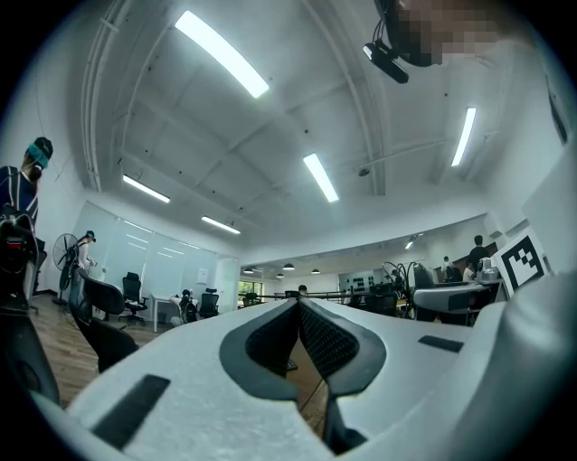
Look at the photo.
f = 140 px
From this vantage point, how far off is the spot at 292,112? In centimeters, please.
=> The spot at 292,112 sits about 190.3 cm away.
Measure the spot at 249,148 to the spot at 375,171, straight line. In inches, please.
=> I'd say 112.8 in.
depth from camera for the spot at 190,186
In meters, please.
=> It's about 3.204 m away.
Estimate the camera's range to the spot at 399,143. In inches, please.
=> 79.5 in.
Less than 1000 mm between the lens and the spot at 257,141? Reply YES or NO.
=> NO
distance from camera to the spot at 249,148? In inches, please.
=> The depth is 102.6 in.
